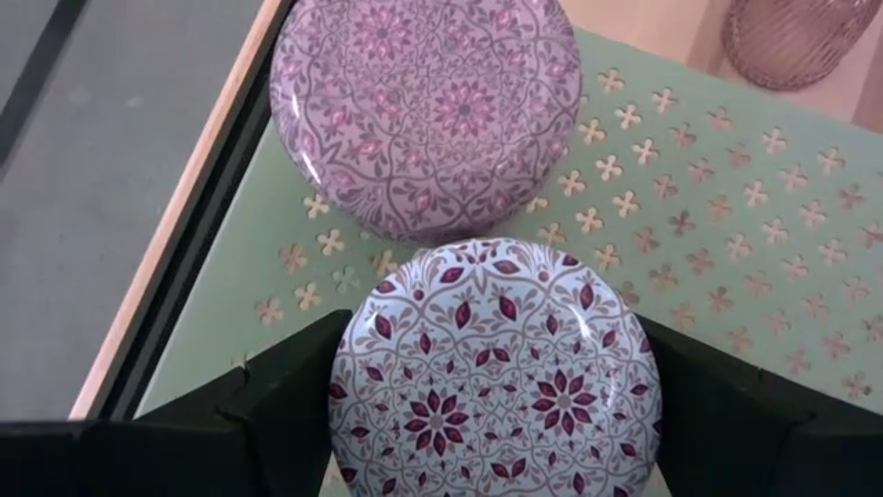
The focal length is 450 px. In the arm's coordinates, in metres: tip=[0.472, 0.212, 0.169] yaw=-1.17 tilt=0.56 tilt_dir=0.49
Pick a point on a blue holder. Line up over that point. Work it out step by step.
Blue holder: pixel (495, 366)
Spot straight below the gripper: (487, 331)
Error right in the picture ~ 0.000 m
Error up in the picture ~ -0.008 m
Picture right, in the arm's axes = (cos(yaw), sin(yaw)) = (cos(-1.17), sin(-1.17)) = (0.390, -0.921)
Picture up, in the arm's axes = (-sin(yaw), cos(yaw)) = (0.921, 0.390)
Move = error right * picture right + error up * picture up = 0.000 * (0.390, -0.921) + (-0.008) * (0.921, 0.390) = (-0.007, -0.003) m
Target = tip + move = (0.472, 0.212) + (-0.007, -0.003) = (0.465, 0.209) m
Length of the move = sqrt((-0.007)**2 + (-0.003)**2) = 0.008 m
Lined up before the move (within 0.02 m)? 0.008 < 0.02, so yes
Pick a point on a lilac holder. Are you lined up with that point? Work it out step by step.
Lilac holder: pixel (427, 111)
Spot straight below the gripper: (487, 331)
Error right in the picture ~ -0.011 m
Error up in the picture ~ 0.038 m
Picture right, in the arm's axes = (cos(yaw), sin(yaw)) = (cos(-1.17), sin(-1.17)) = (0.390, -0.921)
Picture up, in the arm's axes = (-sin(yaw), cos(yaw)) = (0.921, 0.390)
Move = error right * picture right + error up * picture up = -0.011 * (0.390, -0.921) + 0.038 * (0.921, 0.390) = (0.031, 0.025) m
Target = tip + move = (0.472, 0.212) + (0.031, 0.025) = (0.503, 0.237) m
Length of the move = sqrt(0.031**2 + 0.025**2) = 0.040 m
Lined up (within 0.02 m)? 0.040 >= 0.02, so no
